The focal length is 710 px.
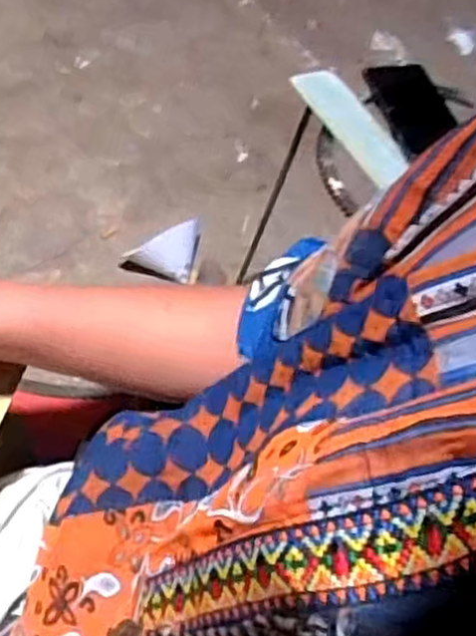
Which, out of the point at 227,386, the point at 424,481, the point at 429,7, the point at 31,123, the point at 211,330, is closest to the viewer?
the point at 424,481

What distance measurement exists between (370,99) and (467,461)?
0.592m

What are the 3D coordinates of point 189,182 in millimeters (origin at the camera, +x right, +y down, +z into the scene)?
(-83, -231, 1198)

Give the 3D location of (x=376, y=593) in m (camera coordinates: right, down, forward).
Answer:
(0.045, 0.091, 0.253)

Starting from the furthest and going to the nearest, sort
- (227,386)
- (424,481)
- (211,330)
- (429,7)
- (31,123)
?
(429,7) > (31,123) > (211,330) > (227,386) > (424,481)

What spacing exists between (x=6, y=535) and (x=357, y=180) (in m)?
0.460

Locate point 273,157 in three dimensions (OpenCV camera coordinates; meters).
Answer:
(0.060, -0.279, 1.222)

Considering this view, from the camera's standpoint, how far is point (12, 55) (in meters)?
1.247

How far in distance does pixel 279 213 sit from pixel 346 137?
459 millimetres

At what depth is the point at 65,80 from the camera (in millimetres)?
1253

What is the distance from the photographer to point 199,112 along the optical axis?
127.9 centimetres

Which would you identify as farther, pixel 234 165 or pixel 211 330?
pixel 234 165

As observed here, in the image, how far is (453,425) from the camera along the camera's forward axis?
0.240 meters

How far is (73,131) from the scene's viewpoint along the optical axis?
1212 mm

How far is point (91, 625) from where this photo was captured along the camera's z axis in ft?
1.245

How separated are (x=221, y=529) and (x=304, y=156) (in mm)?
900

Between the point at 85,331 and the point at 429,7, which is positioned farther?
the point at 429,7

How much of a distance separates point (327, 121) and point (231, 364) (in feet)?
1.222

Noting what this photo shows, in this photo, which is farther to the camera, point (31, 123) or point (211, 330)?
point (31, 123)

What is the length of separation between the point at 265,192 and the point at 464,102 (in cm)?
46.8

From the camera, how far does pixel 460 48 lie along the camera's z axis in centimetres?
138.8

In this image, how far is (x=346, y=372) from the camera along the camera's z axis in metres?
0.315

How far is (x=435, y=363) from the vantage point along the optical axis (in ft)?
0.897
